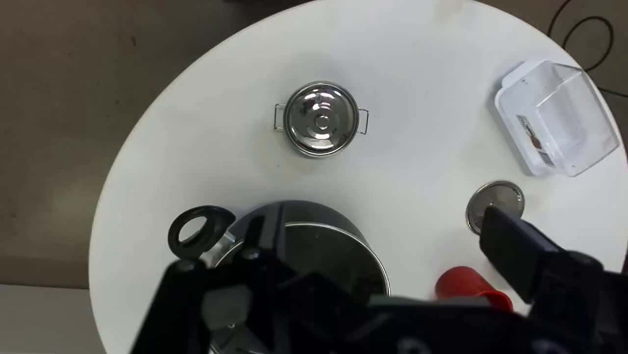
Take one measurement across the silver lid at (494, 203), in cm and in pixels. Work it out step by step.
True size ≈ 10.1 cm
Opposite edges: (466, 216), (522, 191)
Apparent size = √((522 - 466)² + (216 - 191)²) = 61 px
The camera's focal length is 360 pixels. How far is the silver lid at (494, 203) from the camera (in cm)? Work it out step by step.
Depth = focal length × true size / apparent size = 360 × 10.1 / 61 = 59.6 cm
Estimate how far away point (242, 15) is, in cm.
120.4
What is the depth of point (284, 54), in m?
0.491
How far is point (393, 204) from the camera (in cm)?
57.7
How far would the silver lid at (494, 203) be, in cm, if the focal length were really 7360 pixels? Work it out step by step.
Depth = focal length × true size / apparent size = 7360 × 10.1 / 61 = 1218.6 cm
